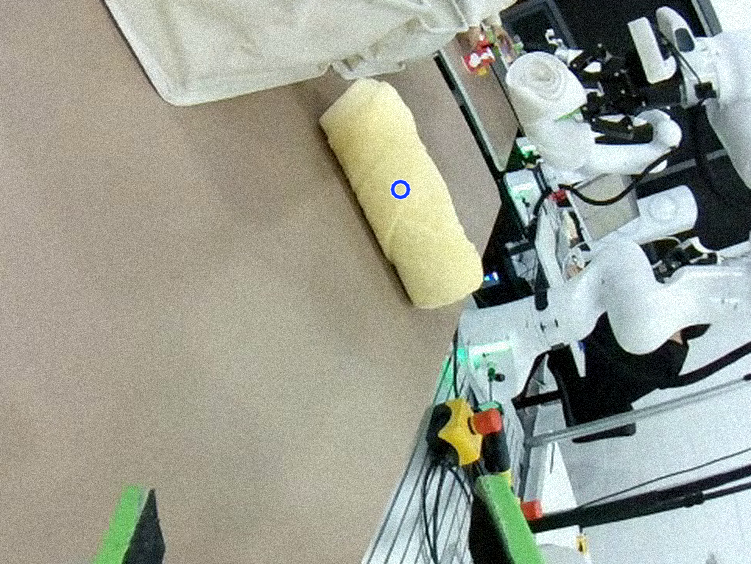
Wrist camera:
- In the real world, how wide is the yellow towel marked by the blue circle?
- About 8.1 cm, judging by the image.
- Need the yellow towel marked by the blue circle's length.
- 21.8 cm, roughly.
